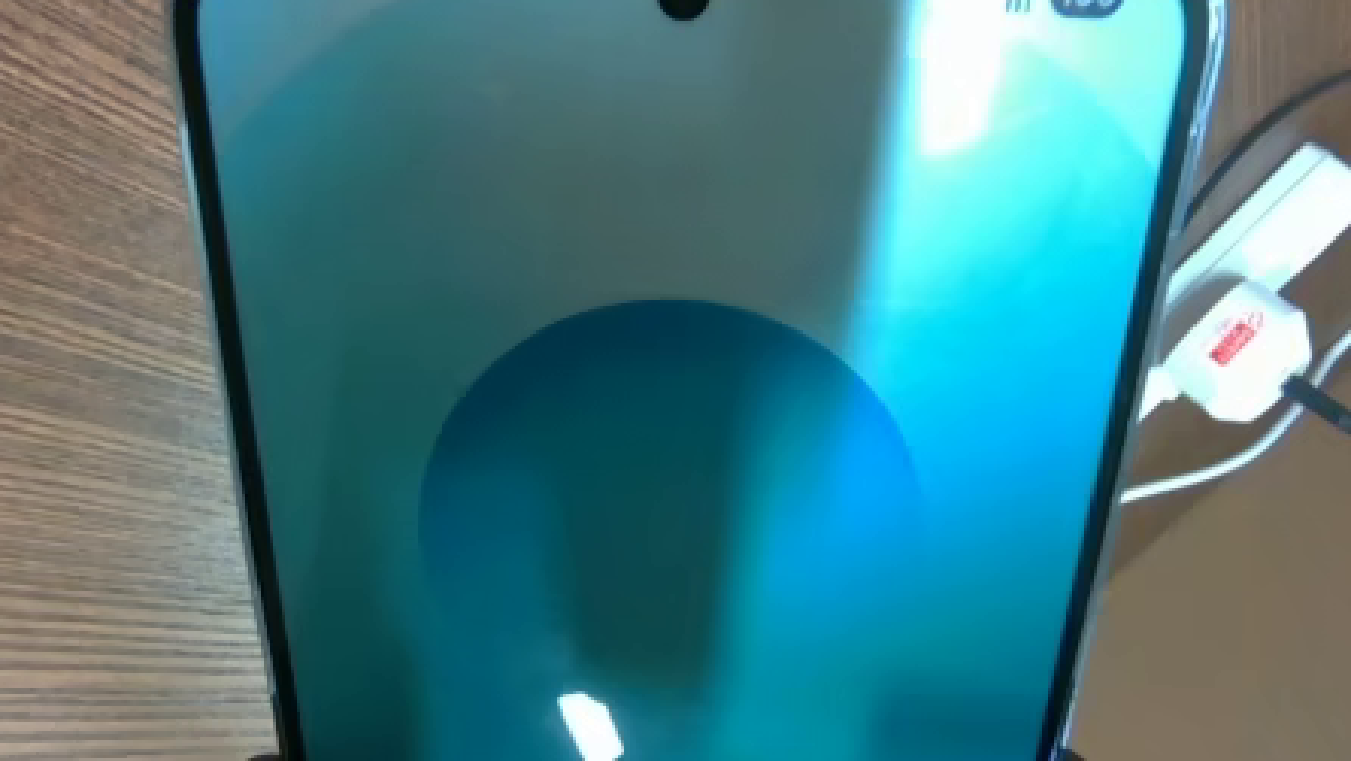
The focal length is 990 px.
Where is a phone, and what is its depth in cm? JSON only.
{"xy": [692, 189], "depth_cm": 7.4}
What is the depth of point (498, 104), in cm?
7.2
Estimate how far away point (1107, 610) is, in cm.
78.8
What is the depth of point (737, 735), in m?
0.09
